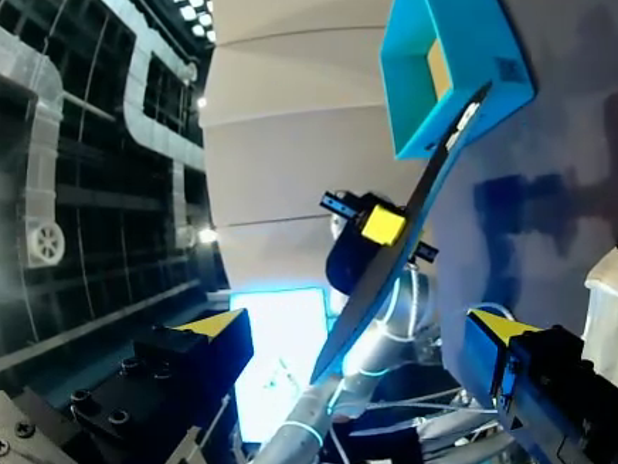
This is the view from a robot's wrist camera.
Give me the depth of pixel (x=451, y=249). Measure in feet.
2.4
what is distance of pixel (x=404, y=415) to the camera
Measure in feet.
6.6
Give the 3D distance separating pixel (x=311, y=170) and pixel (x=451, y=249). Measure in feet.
4.1
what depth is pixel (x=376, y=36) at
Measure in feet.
6.1
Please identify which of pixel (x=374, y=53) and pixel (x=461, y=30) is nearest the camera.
pixel (x=461, y=30)
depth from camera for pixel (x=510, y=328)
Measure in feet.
0.3
